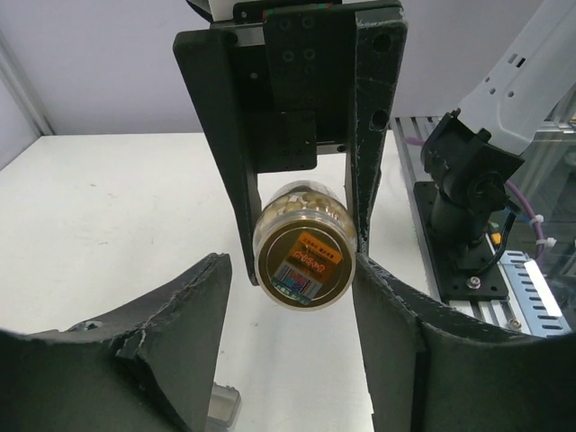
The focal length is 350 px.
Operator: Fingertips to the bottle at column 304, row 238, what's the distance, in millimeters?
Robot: 19 mm from the fingertips.
